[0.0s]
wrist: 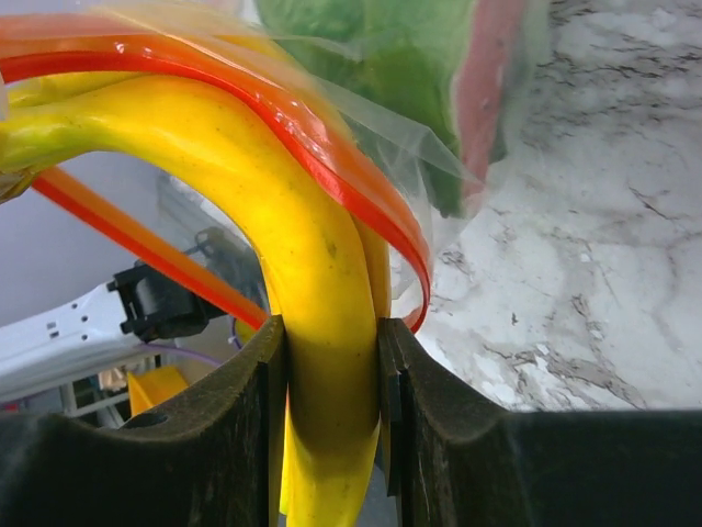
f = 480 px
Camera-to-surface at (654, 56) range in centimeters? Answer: 22 cm.
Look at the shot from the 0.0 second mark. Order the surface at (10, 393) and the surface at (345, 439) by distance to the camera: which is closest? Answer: The surface at (345, 439).
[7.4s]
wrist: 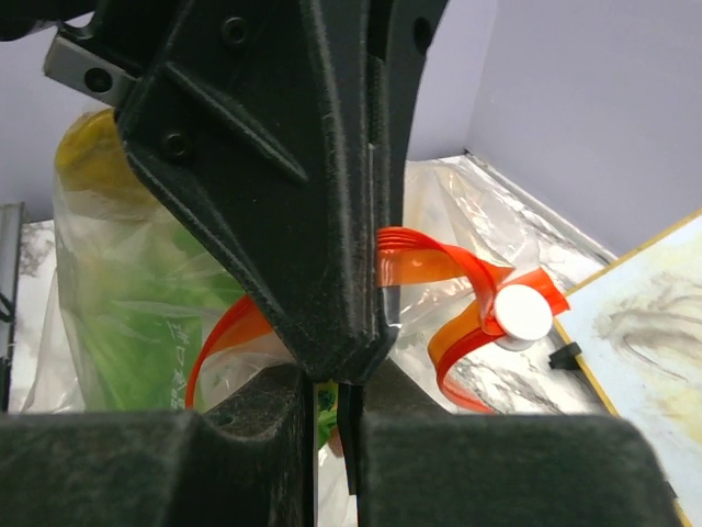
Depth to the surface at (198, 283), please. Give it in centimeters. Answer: 17 cm.
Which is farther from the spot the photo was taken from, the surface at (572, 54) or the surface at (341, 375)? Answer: The surface at (572, 54).
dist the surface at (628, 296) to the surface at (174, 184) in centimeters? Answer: 50 cm.
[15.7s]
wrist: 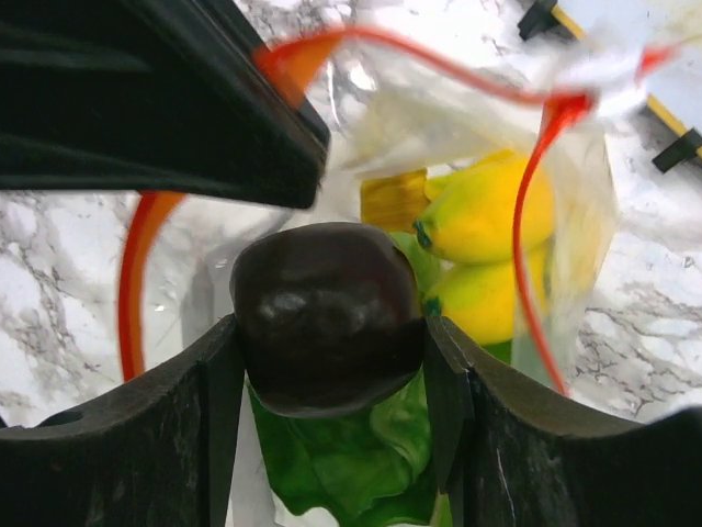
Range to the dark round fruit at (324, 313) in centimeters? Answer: 13 cm.
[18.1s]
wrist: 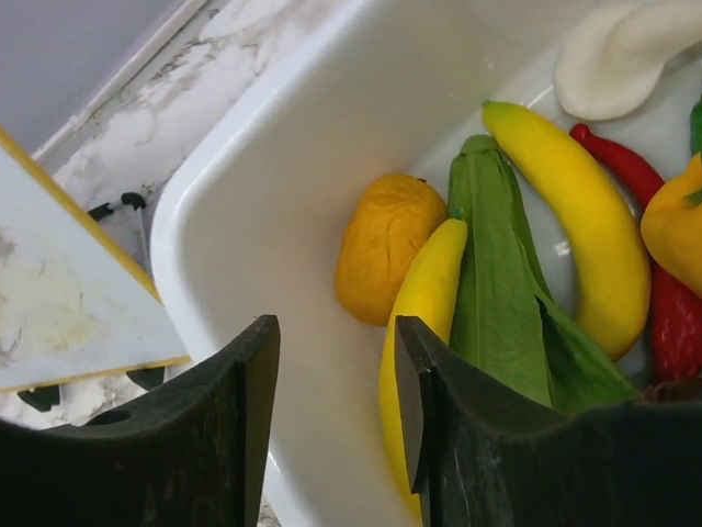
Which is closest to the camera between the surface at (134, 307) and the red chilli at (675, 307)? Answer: The red chilli at (675, 307).
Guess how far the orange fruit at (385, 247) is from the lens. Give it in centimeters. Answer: 26 cm.
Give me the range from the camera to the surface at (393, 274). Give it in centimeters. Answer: 26 cm.
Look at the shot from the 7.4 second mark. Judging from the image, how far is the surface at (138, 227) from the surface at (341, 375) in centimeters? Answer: 13 cm.
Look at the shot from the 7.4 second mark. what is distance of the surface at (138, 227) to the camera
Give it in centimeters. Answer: 18 cm.
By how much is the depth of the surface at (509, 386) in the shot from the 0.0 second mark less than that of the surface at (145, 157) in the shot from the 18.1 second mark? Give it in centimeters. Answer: 9 cm.
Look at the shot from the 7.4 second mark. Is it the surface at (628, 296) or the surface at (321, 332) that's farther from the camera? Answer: The surface at (628, 296).
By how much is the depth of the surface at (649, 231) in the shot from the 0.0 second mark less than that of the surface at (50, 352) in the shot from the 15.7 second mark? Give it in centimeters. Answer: 14 cm.
